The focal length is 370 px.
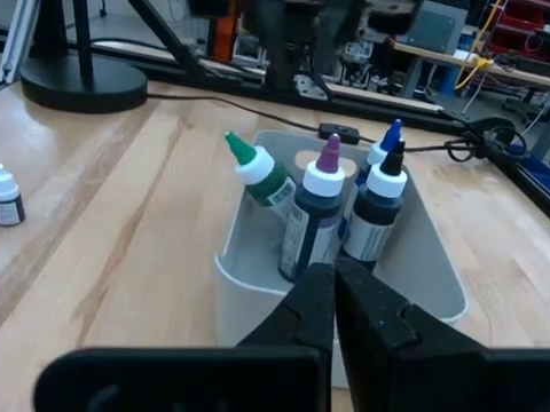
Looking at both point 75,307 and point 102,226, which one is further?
point 102,226

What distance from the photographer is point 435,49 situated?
1.986 meters

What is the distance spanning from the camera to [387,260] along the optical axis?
315 mm

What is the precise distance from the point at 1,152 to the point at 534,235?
0.584 m

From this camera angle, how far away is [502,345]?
27.7cm

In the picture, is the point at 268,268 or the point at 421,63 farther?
the point at 421,63

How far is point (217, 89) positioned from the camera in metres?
0.620

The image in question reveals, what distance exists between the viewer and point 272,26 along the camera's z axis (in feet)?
0.872

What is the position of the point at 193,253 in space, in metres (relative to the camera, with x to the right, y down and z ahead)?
(-0.066, 0.039, 0.305)

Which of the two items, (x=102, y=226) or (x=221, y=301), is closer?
(x=221, y=301)

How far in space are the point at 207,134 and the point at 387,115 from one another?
0.334 m

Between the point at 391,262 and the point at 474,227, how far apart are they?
172 mm

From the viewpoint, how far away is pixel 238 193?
38.8 cm

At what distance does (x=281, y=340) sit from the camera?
0.198ft

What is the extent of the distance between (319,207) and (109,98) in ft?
1.169

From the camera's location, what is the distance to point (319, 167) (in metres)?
0.257

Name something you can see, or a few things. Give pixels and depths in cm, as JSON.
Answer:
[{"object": "green-capped bottle", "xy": [256, 172], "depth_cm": 27.2}]

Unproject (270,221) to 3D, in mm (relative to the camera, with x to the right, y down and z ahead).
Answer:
(-3, 14, 343)
